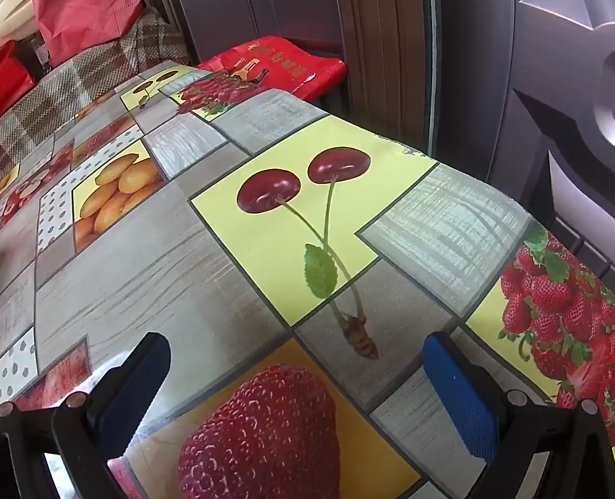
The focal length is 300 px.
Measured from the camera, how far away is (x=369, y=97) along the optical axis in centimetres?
34.0

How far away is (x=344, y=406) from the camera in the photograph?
0.11m

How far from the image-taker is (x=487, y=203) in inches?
5.64

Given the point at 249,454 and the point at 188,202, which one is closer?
the point at 249,454

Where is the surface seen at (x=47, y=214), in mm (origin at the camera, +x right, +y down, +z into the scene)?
(-285, -38, 238)

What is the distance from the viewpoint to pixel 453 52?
30.3 centimetres

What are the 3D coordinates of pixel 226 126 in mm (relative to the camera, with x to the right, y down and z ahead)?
(-70, -107, 241)

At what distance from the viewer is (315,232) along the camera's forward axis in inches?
6.14

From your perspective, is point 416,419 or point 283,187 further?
point 283,187

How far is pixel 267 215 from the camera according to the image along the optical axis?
171mm

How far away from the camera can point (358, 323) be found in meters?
0.12

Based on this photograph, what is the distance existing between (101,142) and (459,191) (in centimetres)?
39.6

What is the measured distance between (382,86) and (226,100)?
179 mm

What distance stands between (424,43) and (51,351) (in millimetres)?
401

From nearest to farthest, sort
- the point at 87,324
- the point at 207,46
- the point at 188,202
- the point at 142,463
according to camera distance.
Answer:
the point at 142,463
the point at 87,324
the point at 188,202
the point at 207,46

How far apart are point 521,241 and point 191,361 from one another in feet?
0.56

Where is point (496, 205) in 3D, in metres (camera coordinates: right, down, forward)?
(0.104, -0.024, 0.141)

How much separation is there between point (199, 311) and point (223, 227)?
5.4 centimetres

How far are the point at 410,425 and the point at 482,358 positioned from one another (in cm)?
3.9

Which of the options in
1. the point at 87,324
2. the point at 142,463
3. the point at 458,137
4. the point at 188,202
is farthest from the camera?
the point at 458,137

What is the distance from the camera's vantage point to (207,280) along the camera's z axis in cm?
15.1

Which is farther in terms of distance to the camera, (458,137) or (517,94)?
(458,137)

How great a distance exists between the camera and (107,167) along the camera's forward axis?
10.15 inches
